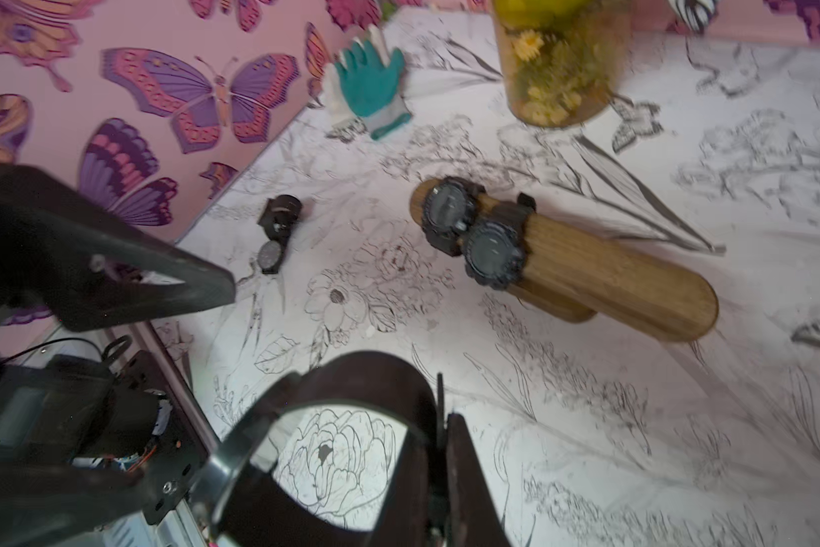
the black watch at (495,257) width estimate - 5 centimetres.
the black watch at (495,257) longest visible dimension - 7 centimetres.
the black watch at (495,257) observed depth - 27 centimetres.
